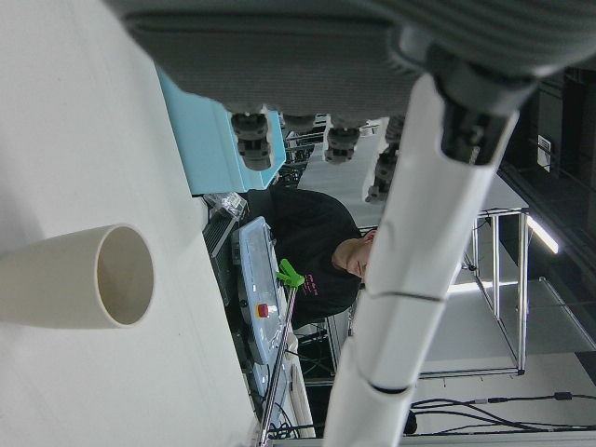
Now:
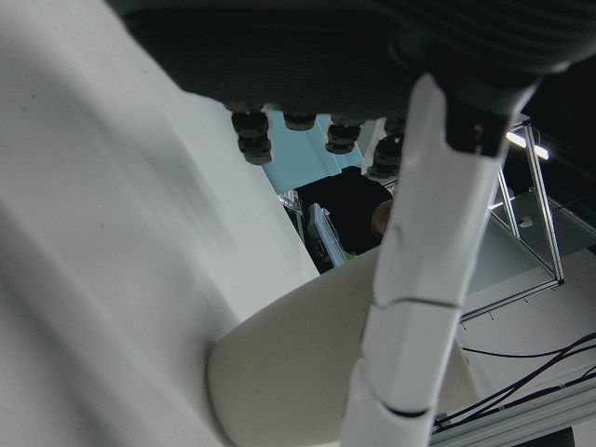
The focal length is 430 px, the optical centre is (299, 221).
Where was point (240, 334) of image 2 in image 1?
[17, 250]
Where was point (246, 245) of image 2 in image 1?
[108, 217]
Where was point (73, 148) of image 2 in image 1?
out of view
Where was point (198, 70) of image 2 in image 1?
on the gripper
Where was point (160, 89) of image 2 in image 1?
[75, 98]
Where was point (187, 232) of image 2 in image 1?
[38, 190]
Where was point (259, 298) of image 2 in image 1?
hidden
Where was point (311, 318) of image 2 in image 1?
[45, 250]
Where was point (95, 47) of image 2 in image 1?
[18, 66]
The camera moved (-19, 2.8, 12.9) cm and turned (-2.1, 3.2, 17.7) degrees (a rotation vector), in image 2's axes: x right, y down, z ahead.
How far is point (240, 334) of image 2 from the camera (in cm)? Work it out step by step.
Match in image 1: (17, 250)
Lens distortion: small
With the camera's turn undone = (17, 250) rotated by (2.1, -3.2, -17.7) degrees = (4, 326)
Shift in x = 4 - 240 = -236 px
Pixels from centre = 4 - 299 = -295 px
Depth = (focal length × move right - pixels from centre × move ahead) / shift = (430 × (-19) - (-295) × 12.9) / (-236) = (-8170 - (-3805.5)) / (-236) = -4364.5 / (-236) = 18.5 cm
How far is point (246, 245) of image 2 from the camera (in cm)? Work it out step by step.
Match in image 1: (108, 217)
Lens distortion: small
With the camera's turn undone = (108, 217) rotated by (2.1, -3.2, -17.7) degrees = (85, 265)
Shift in x = 85 - 246 = -161 px
Pixels from centre = 85 - 299 = -214 px
Depth = (focal length × move right - pixels from centre × move ahead) / shift = (430 × (-19) - (-214) × 12.9) / (-161) = (-8170 - (-2760.6)) / (-161) = -5409.4 / (-161) = 33.6 cm
